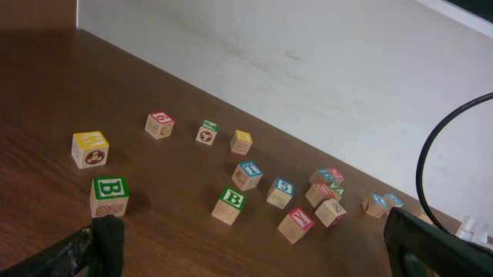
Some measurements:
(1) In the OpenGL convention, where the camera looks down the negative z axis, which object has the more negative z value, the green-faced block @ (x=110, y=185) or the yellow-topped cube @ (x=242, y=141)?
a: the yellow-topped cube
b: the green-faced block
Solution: a
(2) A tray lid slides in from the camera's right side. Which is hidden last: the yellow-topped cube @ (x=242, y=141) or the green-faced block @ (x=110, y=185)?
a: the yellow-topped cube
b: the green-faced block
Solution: b
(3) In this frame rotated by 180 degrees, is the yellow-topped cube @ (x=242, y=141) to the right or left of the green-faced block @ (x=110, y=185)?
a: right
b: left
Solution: b
